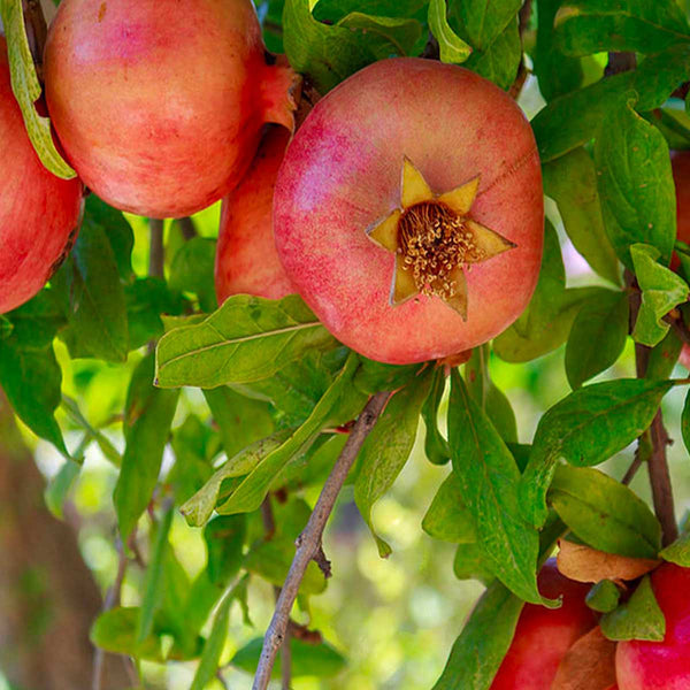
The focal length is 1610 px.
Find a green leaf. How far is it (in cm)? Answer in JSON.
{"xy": [492, 495], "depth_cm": 50.8}
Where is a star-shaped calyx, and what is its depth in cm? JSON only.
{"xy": [435, 240], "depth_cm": 45.9}
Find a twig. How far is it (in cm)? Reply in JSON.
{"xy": [314, 539], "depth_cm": 49.6}
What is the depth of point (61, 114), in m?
0.496
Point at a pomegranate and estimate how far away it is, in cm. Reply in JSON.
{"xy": [412, 209], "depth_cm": 46.2}
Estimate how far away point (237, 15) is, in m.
0.505
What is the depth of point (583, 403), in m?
0.503
